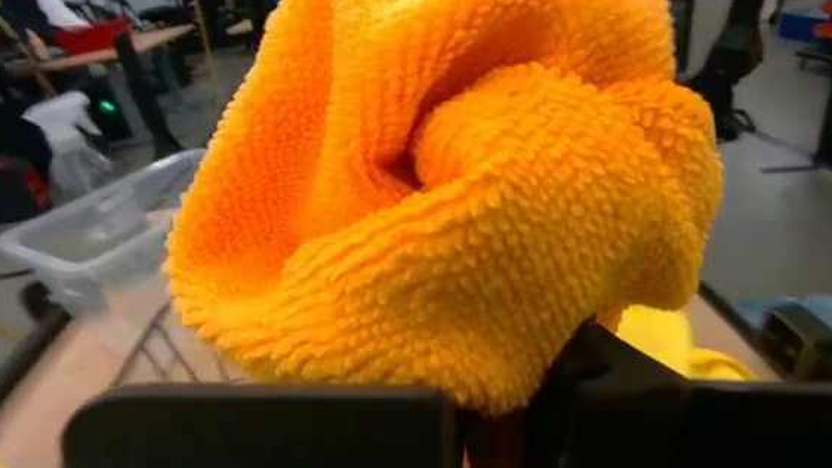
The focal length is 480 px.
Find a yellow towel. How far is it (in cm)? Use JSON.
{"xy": [455, 193], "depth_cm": 6.2}
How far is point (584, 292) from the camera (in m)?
0.066
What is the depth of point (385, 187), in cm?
7.2
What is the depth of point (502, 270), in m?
0.062
